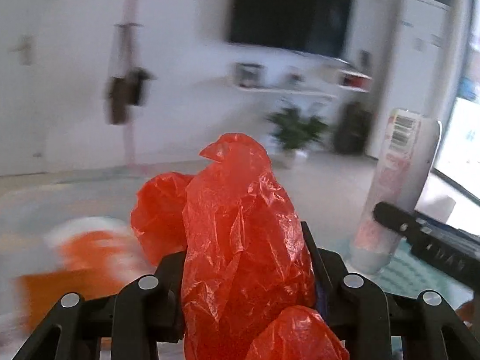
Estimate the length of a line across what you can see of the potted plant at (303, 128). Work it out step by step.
Physical span ~ 36.9 cm
Opposite edges: (277, 142), (321, 119)
Span in the image = sqrt((321 - 277)**2 + (142 - 119)**2) = 50 px
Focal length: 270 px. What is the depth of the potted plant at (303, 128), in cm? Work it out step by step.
Depth = focal length * physical span / span in the image = 270 * 36.9 / 50 = 199.3 cm
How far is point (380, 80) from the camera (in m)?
2.43
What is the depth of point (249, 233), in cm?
9.5
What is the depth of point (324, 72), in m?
2.17
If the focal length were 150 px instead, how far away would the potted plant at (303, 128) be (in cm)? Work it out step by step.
Depth = focal length * physical span / span in the image = 150 * 36.9 / 50 = 110.7 cm
